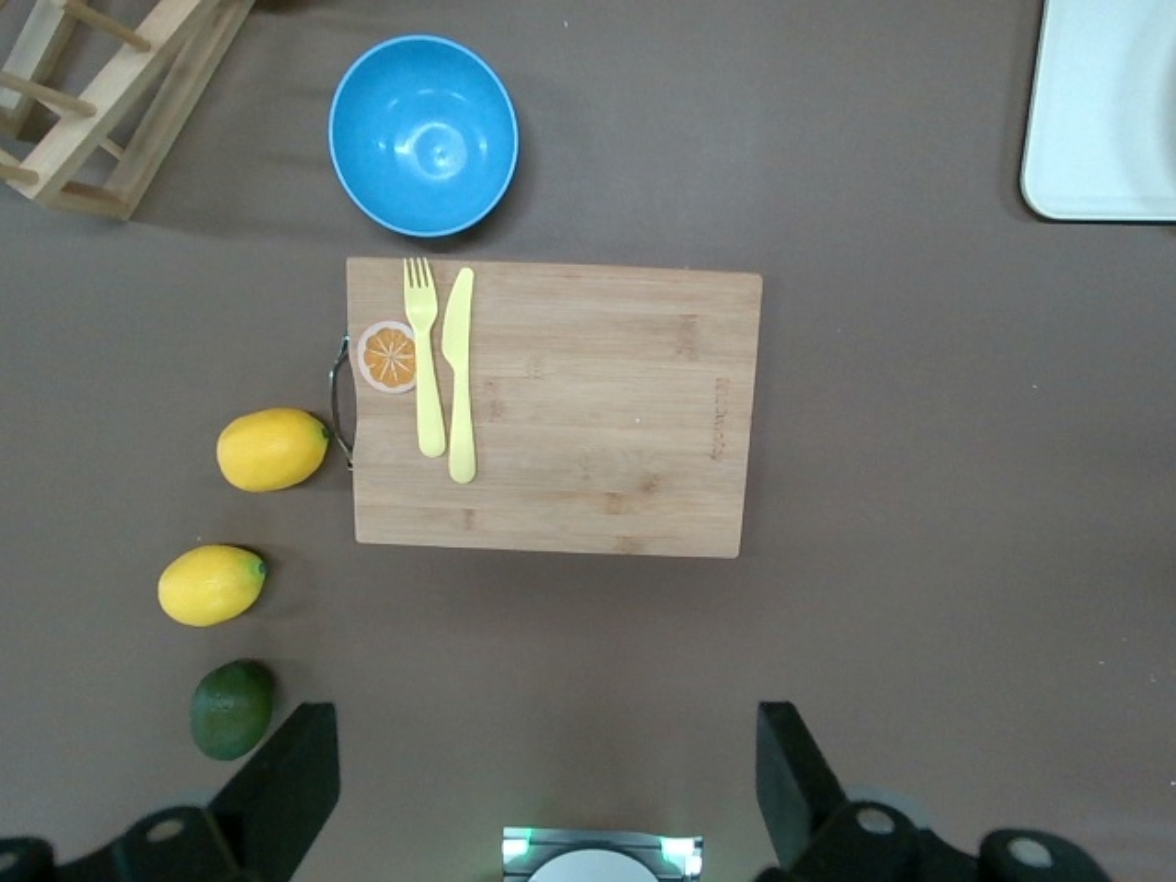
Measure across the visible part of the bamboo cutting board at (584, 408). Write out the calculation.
Real span ≈ 32.3 cm
Endpoints: (357, 399), (749, 416)
Span in the image = √((749 − 357)² + (416 − 399)²) = 392 px
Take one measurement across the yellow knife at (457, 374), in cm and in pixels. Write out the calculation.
Real span ≈ 16.6 cm
Endpoints: (456, 278), (460, 482)
Span in the image = √((460 − 456)² + (482 − 278)²) = 204 px
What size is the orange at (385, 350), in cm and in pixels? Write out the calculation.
Real span ≈ 5.5 cm
Endpoints: (385, 322), (385, 390)
Span in the image = 390 − 322 = 68 px
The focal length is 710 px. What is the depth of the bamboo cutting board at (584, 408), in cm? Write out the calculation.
Depth = focal length × real span ÷ span in the image = 710 × 32.3 ÷ 392 = 58.5 cm
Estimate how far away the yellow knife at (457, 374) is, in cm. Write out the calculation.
Depth = focal length × real span ÷ span in the image = 710 × 16.6 ÷ 204 = 57.8 cm
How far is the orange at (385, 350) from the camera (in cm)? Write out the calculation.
Depth = focal length × real span ÷ span in the image = 710 × 5.5 ÷ 68 = 57.4 cm
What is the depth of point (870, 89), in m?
0.544
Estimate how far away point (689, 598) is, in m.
0.632
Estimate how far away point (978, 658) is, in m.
0.645
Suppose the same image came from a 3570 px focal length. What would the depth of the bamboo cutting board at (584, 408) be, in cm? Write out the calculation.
Depth = focal length × real span ÷ span in the image = 3570 × 32.3 ÷ 392 = 294.2 cm
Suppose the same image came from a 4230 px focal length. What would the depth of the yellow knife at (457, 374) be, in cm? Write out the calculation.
Depth = focal length × real span ÷ span in the image = 4230 × 16.6 ÷ 204 = 344.2 cm
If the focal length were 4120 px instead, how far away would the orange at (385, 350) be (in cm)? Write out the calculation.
Depth = focal length × real span ÷ span in the image = 4120 × 5.5 ÷ 68 = 333.2 cm
